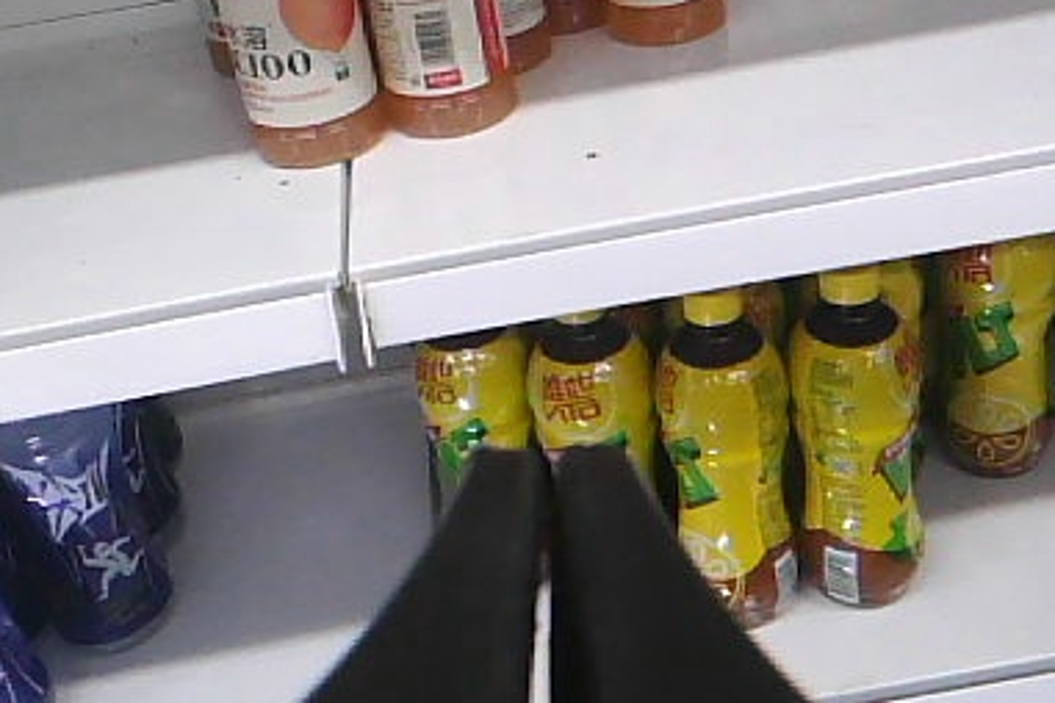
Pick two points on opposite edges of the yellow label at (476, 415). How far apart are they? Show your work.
True size ~ 5.4 cm
Opposite edges: (428, 423), (526, 407)
Size in the image = sqrt((526 - 428)**2 + (423 - 407)**2) = 99 px
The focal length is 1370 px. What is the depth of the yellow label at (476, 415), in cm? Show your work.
Depth = focal length * true size / size in the image = 1370 * 5.4 / 99 = 74.7 cm
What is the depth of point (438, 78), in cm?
64.0
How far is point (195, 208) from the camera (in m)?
0.625
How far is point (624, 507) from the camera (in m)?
0.104
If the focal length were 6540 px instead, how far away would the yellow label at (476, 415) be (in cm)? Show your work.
Depth = focal length * true size / size in the image = 6540 * 5.4 / 99 = 356.7 cm
